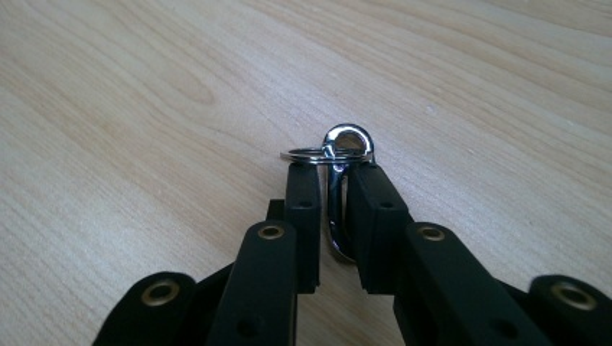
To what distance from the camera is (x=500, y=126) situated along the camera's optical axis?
122 millimetres

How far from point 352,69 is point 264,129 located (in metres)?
0.045

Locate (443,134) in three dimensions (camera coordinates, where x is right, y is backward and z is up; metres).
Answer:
(0.053, -0.120, 0.015)

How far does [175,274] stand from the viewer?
2.40 inches

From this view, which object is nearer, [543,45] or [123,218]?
[123,218]

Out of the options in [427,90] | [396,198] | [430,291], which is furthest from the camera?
[427,90]

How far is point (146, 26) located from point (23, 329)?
121 millimetres

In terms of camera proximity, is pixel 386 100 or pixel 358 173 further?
pixel 386 100

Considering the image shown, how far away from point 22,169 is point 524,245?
182 mm

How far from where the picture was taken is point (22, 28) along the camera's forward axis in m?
0.136

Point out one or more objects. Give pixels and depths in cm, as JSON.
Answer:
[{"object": "metal key clip", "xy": [342, 153], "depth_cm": 9.7}]

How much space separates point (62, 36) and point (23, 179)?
6.5 cm

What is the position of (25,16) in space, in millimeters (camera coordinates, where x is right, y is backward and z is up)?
(-123, -138, 69)

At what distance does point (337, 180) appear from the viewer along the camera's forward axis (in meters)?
0.092

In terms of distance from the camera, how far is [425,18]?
0.139 m

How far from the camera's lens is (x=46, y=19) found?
137 millimetres

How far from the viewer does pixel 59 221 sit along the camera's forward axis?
0.109m

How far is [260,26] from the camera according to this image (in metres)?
0.137
